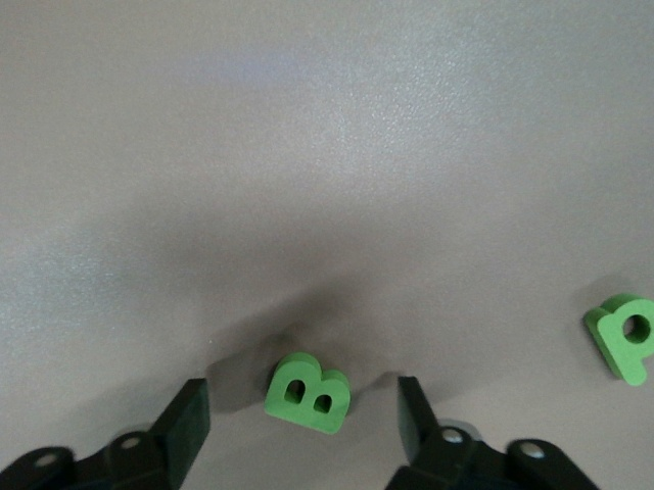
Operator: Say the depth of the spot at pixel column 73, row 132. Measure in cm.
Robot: ~14.0cm
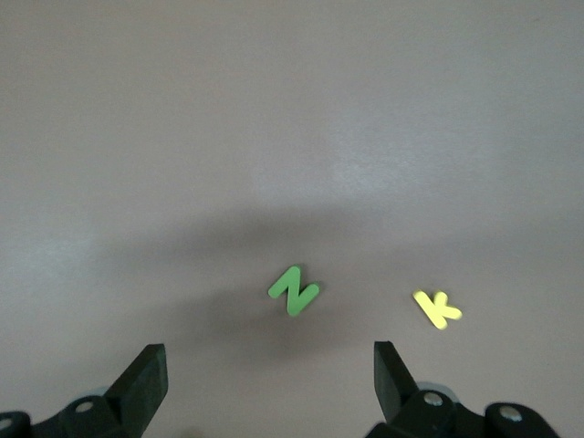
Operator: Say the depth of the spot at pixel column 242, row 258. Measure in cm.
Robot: ~28.6cm
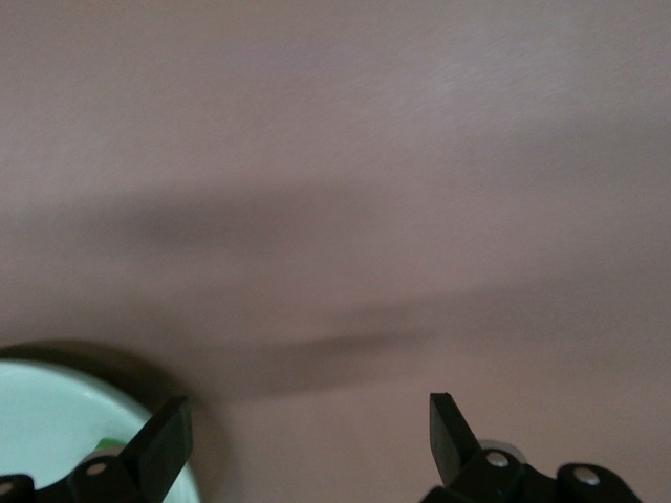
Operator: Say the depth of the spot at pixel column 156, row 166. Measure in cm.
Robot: ~20.4cm
